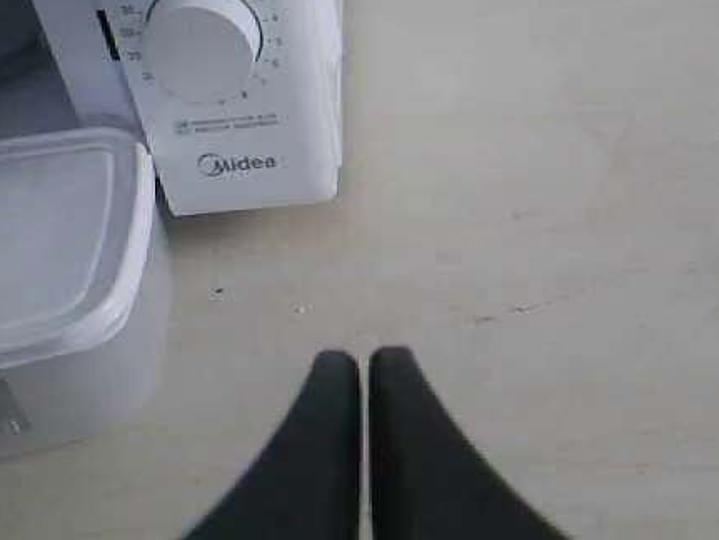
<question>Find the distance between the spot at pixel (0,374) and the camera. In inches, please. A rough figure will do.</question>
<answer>11 inches, roughly.</answer>
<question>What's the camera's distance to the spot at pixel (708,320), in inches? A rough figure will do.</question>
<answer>Roughly 13 inches.</answer>
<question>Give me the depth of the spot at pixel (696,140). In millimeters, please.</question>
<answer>I'd say 419 millimeters.</answer>
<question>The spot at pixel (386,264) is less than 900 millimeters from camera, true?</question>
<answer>yes</answer>
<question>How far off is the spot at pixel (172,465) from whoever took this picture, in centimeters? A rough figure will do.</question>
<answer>The spot at pixel (172,465) sits about 32 centimeters away.</answer>
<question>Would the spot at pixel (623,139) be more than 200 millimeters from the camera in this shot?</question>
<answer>yes</answer>
